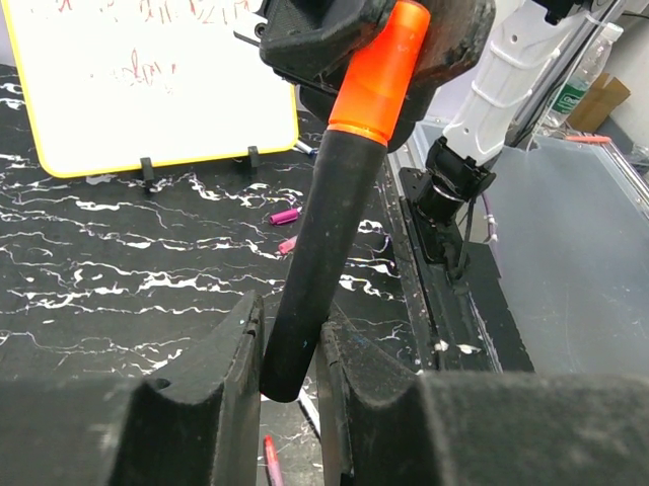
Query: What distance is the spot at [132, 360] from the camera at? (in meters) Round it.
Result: About 0.43 m
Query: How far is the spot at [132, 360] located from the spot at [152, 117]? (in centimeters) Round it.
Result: About 32 cm
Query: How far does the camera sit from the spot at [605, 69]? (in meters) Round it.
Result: About 2.76 m
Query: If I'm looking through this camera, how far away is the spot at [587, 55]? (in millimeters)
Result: About 829 mm
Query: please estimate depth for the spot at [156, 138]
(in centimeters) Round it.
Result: About 57 cm
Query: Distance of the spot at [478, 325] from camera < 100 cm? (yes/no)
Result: Yes
